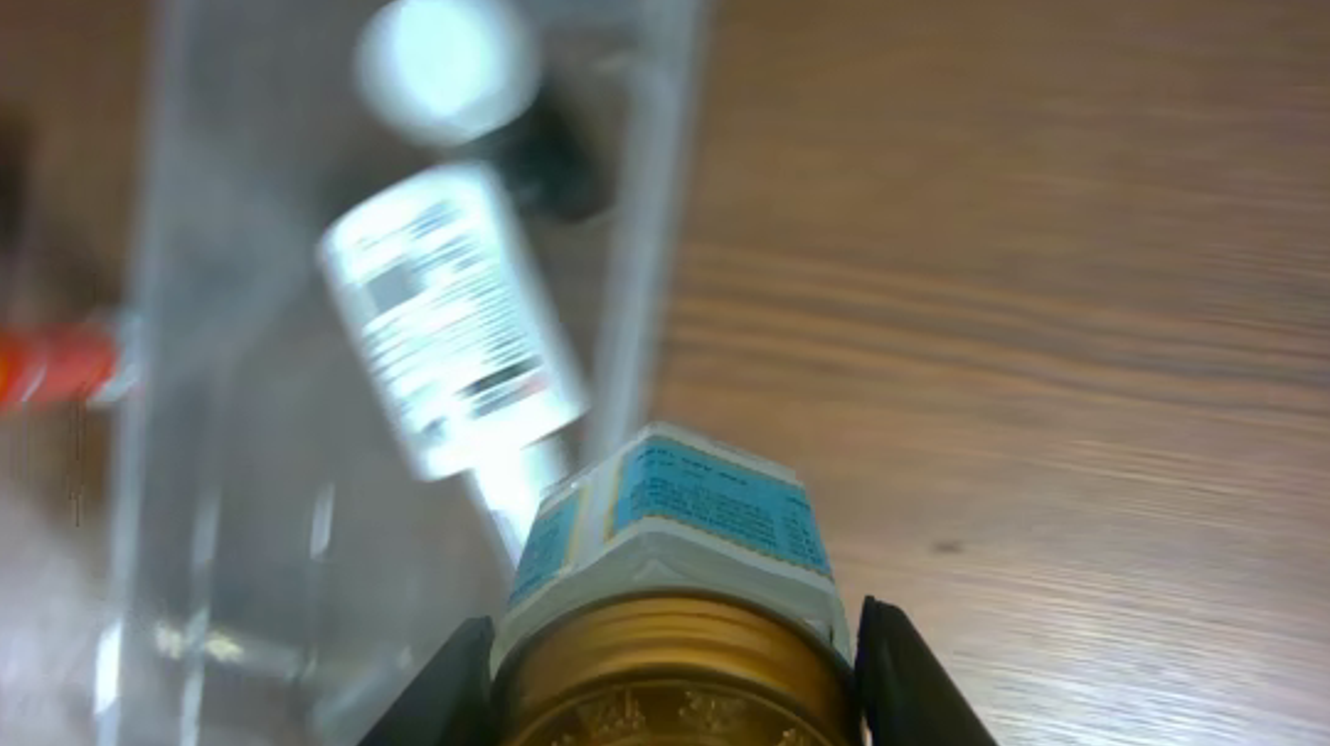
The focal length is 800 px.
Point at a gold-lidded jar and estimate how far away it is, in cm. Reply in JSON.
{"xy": [678, 707], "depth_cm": 6.6}
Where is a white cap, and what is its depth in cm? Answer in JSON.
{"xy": [449, 65], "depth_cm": 17.6}
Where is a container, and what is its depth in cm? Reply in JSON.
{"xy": [306, 565], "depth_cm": 31.7}
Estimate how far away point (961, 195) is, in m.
0.270
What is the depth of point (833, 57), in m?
0.273
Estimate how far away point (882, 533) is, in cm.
28.2
